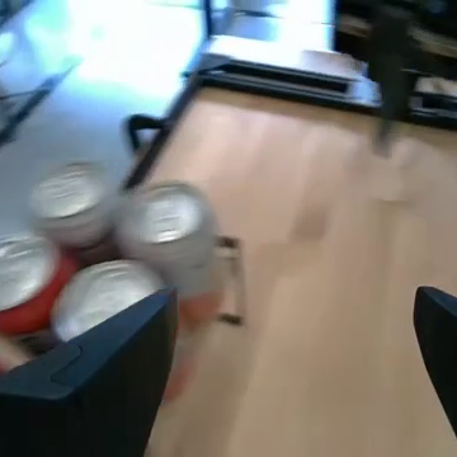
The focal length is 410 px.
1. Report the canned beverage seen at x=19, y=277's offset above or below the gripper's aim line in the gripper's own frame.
Down: 0.052 m
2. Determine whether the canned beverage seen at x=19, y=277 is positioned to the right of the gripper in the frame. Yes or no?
No
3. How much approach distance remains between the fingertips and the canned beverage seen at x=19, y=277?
0.121 m
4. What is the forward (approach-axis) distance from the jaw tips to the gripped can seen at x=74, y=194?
0.169 m
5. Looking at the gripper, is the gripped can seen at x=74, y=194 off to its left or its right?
Left
